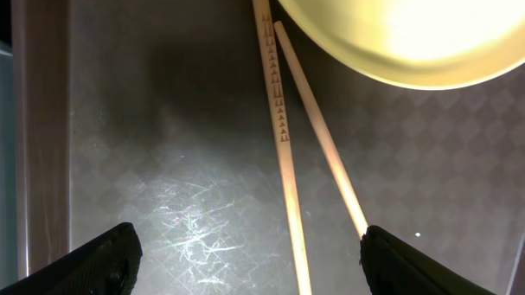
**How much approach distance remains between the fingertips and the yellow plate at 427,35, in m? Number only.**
0.09

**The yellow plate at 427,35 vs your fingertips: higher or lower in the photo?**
higher

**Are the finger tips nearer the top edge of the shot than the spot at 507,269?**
yes

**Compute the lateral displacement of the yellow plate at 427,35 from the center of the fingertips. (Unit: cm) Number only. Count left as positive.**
-9

